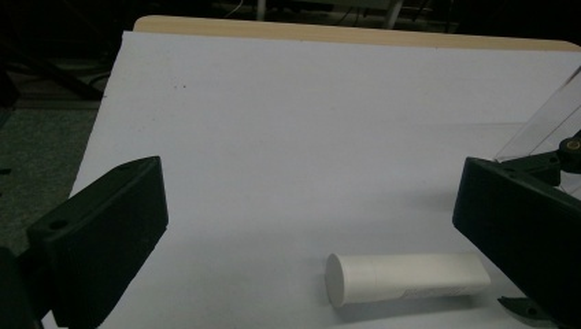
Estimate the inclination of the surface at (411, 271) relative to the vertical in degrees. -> 80
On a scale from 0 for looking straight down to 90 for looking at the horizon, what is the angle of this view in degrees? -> 43
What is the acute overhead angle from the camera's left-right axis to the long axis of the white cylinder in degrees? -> 4
